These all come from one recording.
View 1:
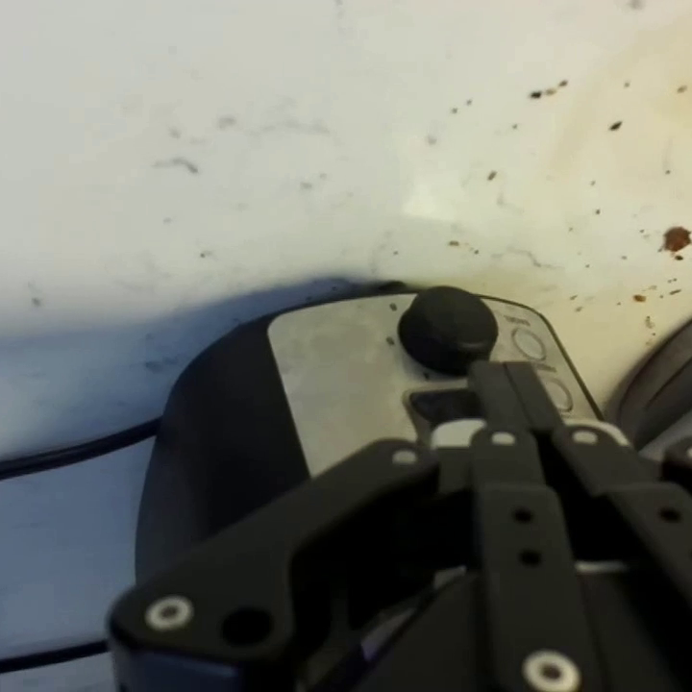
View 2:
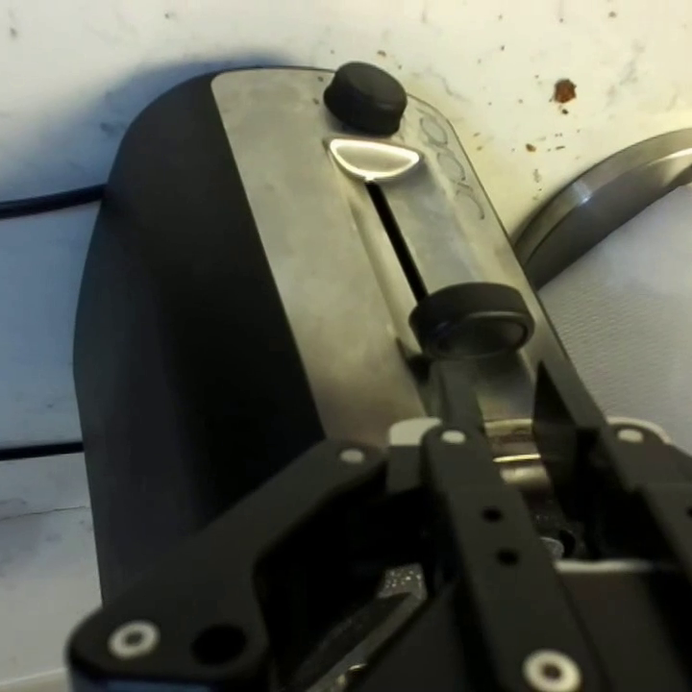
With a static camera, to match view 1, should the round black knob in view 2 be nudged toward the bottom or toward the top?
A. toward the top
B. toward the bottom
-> B
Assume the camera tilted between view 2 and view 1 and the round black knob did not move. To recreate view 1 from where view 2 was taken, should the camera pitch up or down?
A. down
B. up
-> B
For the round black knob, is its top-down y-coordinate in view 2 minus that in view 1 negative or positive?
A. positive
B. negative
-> B
